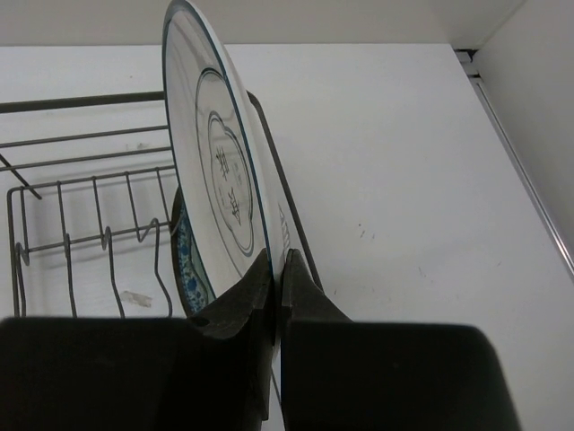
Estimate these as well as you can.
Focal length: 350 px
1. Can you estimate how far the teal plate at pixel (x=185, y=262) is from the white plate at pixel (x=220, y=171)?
roughly 17.8 centimetres
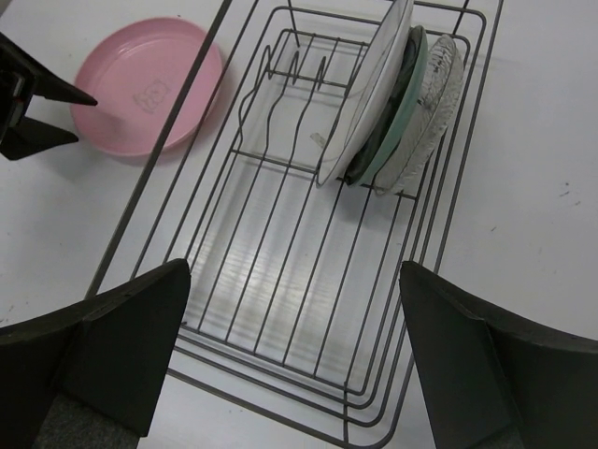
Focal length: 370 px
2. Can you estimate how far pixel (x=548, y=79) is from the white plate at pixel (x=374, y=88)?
roughly 28.1 centimetres
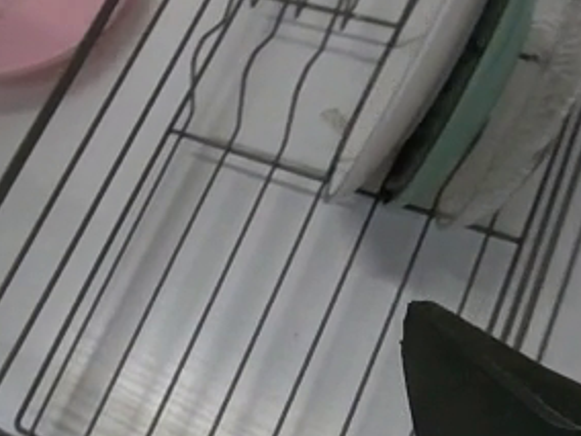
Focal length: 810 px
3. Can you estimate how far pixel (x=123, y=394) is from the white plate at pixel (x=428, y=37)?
roughly 25.0 centimetres
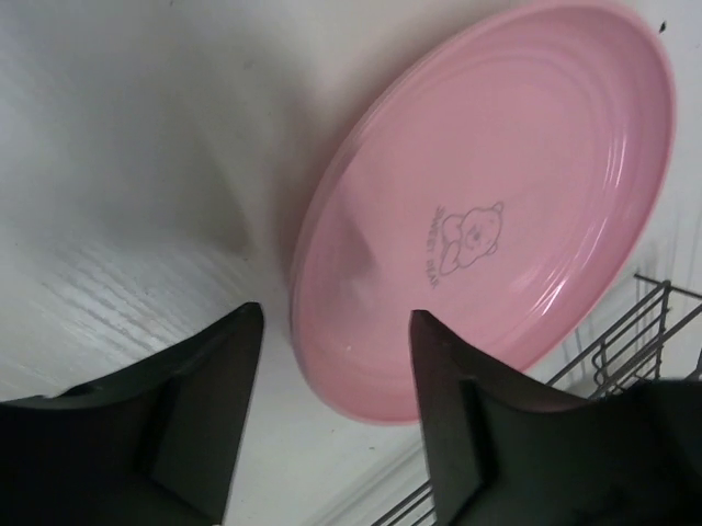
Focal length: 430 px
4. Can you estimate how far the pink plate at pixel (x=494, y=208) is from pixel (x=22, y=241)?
roughly 17.9 centimetres
